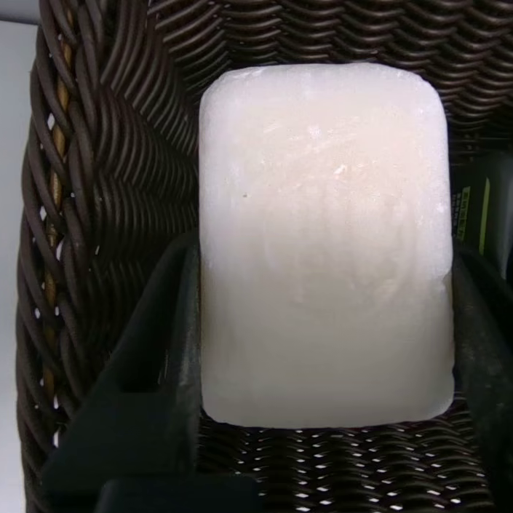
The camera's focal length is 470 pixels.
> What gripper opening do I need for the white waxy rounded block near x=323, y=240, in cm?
Approximately 6 centimeters
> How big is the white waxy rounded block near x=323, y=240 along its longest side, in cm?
Approximately 9 centimeters
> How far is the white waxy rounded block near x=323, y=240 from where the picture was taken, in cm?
Approximately 11 centimeters
